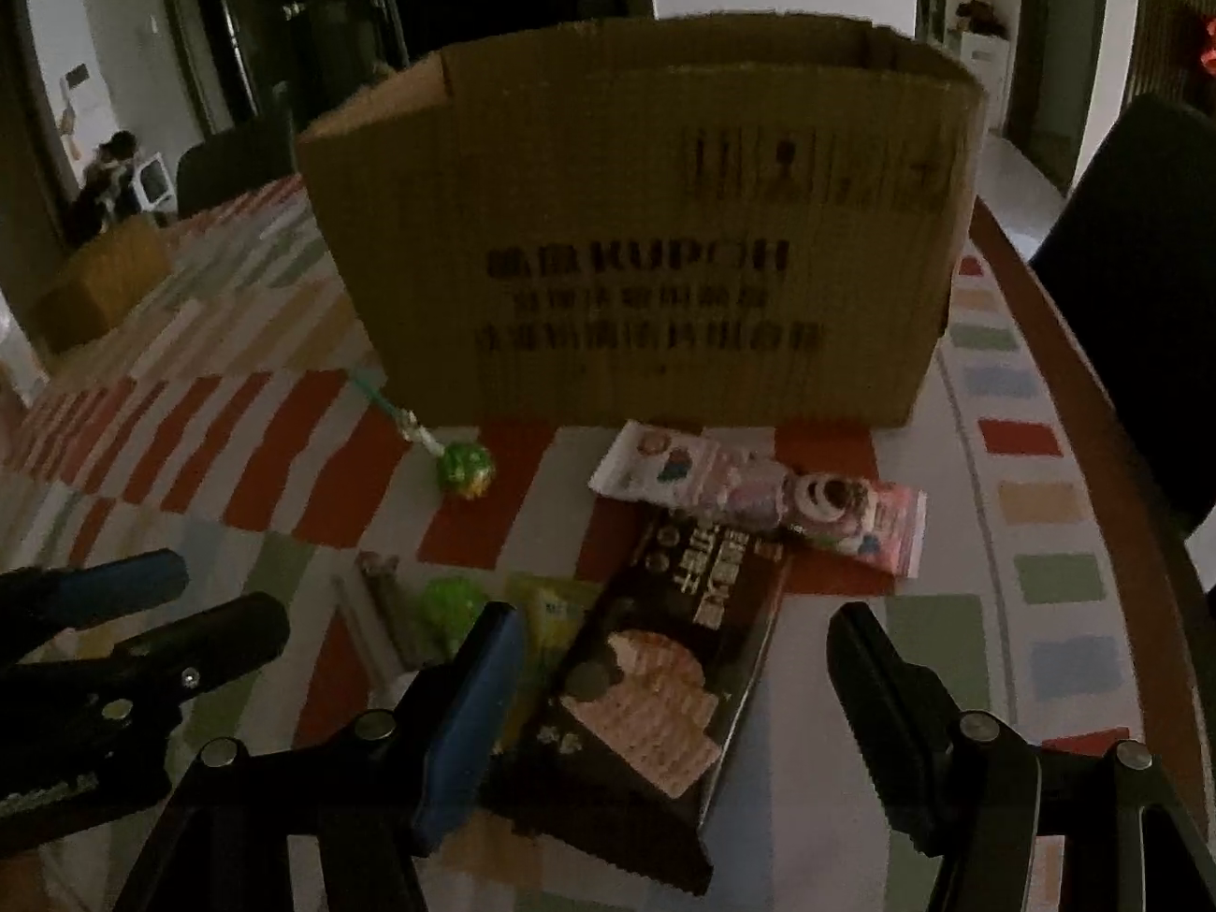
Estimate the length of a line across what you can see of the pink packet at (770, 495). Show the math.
Physical size ~ 12.7 cm
Endpoints: (608, 451), (920, 536)
Size in the image = sqrt((920 - 608)**2 + (536 - 451)**2) = 323 px
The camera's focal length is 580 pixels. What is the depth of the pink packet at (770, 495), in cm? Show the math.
Distance from the camera = focal length * physical size / size in the image = 580 * 12.7 / 323 = 22.8 cm
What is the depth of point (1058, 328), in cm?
28.1
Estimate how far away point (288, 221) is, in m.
0.501
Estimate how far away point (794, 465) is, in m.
0.219
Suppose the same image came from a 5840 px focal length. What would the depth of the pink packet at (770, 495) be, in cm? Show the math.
Distance from the camera = focal length * physical size / size in the image = 5840 * 12.7 / 323 = 229.6 cm
